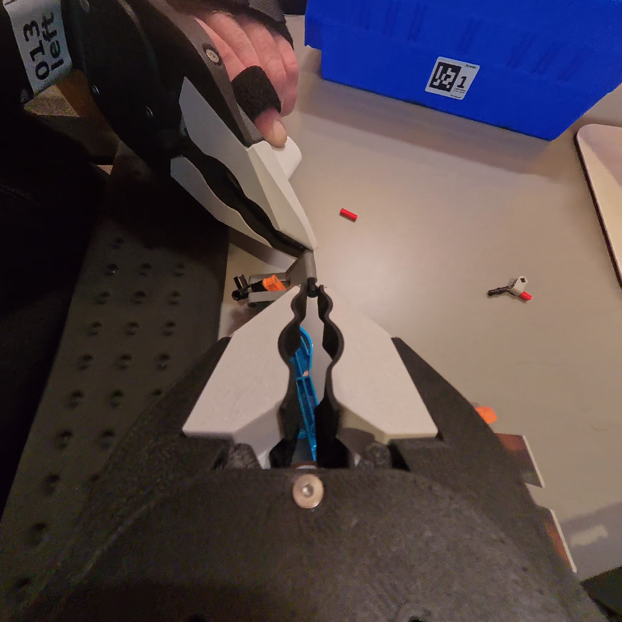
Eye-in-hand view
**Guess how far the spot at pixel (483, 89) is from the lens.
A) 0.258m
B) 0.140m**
A

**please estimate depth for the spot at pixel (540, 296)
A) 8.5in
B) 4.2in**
A

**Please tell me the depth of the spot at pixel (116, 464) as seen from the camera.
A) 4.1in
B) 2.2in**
B

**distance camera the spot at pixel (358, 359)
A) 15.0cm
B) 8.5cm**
B

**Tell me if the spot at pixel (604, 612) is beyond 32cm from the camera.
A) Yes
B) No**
B

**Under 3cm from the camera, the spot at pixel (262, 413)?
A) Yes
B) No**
B

